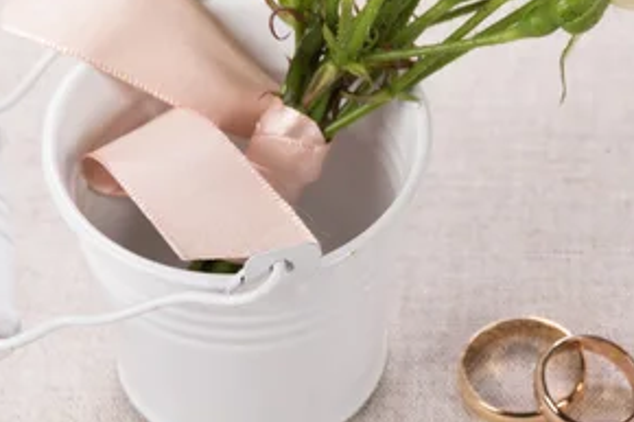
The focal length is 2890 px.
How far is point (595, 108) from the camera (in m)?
0.587
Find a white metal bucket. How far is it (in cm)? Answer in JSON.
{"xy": [261, 337], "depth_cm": 49.3}
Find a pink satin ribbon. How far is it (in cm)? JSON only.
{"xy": [178, 77], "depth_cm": 49.7}
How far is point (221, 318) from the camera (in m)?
0.486
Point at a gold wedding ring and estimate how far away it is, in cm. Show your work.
Pixel: (499, 337)
Edge pixels: (479, 416), (543, 318)
Size in pixels = √((543 - 479)² + (416 - 318)²) = 117 px
Physical size ≈ 2.2 cm
Distance from the camera = focal length × physical size / size in pixels = 2890 × 2.2 / 117 = 54.3 cm
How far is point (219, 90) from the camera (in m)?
0.499
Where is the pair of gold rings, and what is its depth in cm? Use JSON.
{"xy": [541, 379], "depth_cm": 52.4}
